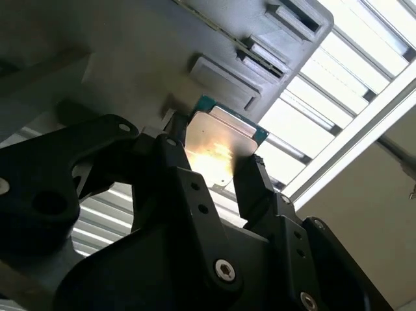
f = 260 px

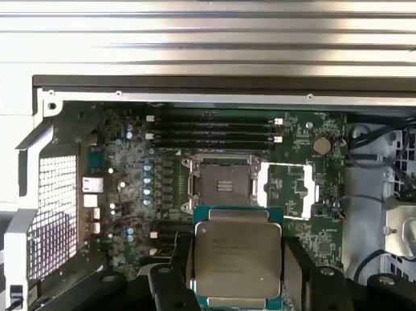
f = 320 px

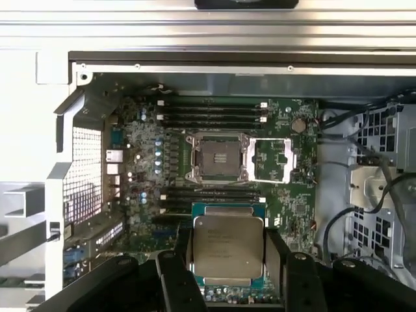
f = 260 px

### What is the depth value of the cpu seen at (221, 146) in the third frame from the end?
0.145 meters

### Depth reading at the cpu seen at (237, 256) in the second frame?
0.157 meters

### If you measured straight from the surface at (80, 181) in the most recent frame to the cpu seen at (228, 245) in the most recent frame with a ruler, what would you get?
0.211 meters

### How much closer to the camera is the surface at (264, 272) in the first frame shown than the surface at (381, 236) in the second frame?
0.230 meters

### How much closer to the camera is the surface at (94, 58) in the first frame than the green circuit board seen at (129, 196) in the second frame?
0.189 meters

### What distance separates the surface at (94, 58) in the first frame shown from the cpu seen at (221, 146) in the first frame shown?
0.128 meters

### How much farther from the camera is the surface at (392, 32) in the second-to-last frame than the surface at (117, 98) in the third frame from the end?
0.170 meters

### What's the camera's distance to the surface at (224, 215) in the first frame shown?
0.299 meters

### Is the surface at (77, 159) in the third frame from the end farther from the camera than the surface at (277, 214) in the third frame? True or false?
False

